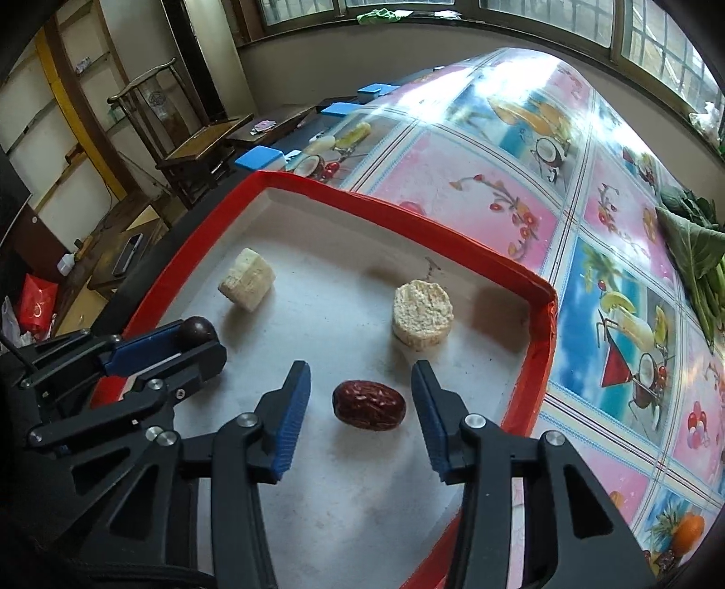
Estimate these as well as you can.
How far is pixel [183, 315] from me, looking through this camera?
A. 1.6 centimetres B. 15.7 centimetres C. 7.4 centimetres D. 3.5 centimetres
B

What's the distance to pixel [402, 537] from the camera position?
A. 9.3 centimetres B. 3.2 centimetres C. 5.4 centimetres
A

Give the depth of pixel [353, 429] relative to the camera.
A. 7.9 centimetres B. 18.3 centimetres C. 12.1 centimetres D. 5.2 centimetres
C

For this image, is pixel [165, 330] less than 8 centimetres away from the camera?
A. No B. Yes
A

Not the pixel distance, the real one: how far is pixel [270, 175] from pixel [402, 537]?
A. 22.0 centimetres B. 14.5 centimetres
A

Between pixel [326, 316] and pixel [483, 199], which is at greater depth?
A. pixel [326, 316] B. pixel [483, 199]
B

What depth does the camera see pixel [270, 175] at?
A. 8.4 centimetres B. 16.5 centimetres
B

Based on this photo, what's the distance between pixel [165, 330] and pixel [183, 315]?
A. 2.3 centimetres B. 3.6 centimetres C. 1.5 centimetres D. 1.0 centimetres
B

